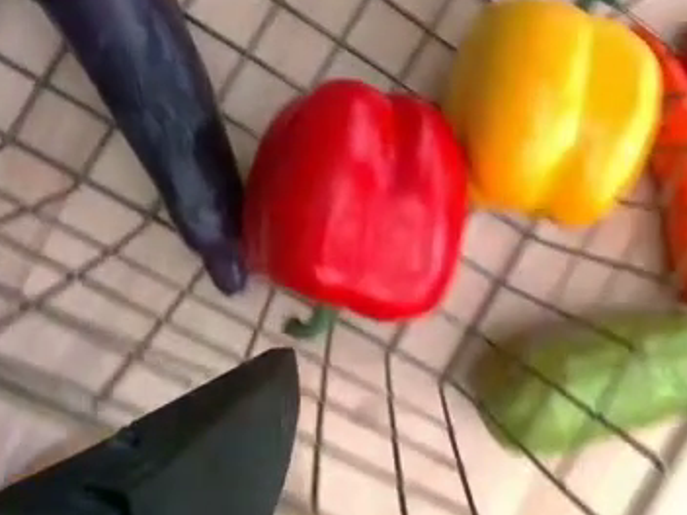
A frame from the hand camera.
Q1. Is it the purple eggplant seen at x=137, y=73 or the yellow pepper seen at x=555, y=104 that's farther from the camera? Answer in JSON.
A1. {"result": "purple eggplant"}

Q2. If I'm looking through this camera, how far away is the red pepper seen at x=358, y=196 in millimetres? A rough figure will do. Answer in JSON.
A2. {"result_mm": 204}

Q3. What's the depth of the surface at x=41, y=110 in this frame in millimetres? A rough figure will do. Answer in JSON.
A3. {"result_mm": 267}

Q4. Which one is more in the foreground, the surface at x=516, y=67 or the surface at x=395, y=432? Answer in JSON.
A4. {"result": "surface at x=516, y=67"}

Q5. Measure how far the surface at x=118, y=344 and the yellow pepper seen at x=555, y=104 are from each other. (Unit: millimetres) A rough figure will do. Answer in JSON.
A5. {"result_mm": 200}

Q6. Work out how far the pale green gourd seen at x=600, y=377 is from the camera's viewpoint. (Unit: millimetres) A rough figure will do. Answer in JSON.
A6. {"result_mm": 247}

